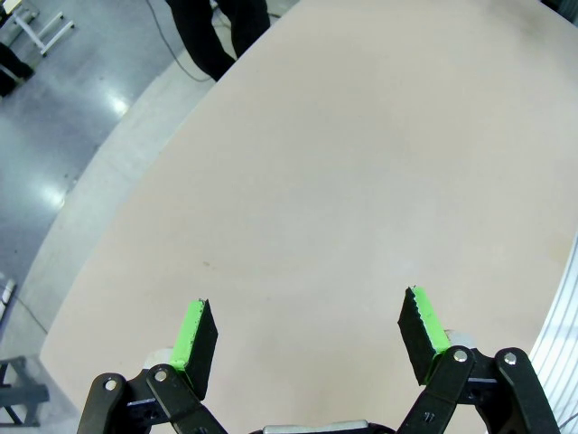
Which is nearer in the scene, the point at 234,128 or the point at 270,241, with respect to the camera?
the point at 270,241

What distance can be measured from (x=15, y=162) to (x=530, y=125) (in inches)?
107.21

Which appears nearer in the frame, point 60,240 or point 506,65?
point 506,65

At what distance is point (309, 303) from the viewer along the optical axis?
1.270 ft

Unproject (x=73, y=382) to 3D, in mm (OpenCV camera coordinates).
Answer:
(-340, 253, 394)

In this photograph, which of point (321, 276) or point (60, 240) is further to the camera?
point (60, 240)

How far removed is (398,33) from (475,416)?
604 mm

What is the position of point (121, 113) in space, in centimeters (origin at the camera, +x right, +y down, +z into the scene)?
(-96.6, -62.4, 165.2)

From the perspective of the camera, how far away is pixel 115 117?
1.654 meters

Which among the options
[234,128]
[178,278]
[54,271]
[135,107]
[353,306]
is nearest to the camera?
[353,306]

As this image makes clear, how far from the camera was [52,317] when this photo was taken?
1.396 m

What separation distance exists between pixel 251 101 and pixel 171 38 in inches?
68.29

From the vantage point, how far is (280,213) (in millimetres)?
423

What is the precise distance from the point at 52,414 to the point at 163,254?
176.1cm

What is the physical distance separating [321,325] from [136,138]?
1.575 meters

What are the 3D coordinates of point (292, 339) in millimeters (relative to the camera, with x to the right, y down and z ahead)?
(4, 141, 377)

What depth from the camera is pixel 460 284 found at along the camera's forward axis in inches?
14.39

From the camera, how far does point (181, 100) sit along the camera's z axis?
159.8 centimetres

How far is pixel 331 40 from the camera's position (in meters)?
0.499

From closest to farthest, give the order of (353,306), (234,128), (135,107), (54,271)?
(353,306)
(234,128)
(54,271)
(135,107)

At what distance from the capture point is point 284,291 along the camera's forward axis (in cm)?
39.5

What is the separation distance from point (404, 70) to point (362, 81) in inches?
2.92

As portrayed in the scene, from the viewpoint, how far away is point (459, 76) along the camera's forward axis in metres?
0.448
